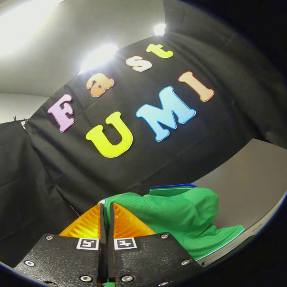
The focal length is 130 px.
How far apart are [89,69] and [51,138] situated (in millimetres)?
806

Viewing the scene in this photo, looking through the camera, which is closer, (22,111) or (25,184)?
(25,184)

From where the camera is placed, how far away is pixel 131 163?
912 mm

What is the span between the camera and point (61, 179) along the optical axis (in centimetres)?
80.8

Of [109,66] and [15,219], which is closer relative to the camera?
[15,219]

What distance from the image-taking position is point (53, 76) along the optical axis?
1590 millimetres

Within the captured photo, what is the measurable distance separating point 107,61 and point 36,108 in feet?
4.969

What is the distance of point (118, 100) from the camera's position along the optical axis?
3.092 ft

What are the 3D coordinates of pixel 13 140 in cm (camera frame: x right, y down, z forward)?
(-106.4, -5.1, 69.0)

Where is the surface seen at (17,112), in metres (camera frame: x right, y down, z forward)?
(-1.727, -0.558, 1.152)

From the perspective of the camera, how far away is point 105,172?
0.890m

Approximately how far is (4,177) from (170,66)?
1.569 m

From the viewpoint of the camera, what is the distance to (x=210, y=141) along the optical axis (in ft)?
2.847

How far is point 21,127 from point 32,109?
911 mm

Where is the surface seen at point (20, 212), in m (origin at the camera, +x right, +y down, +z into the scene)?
(-0.723, 0.508, 0.415)

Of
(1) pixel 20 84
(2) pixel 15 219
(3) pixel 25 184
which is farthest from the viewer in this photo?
(1) pixel 20 84

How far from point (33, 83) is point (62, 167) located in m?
1.964

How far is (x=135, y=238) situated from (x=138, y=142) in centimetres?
86.6

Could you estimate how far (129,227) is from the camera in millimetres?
87

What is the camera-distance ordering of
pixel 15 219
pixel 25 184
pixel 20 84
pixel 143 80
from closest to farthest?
pixel 15 219, pixel 25 184, pixel 143 80, pixel 20 84

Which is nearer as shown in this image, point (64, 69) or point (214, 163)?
point (214, 163)

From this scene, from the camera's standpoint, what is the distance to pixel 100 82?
945mm

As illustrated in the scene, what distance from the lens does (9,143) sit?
639mm
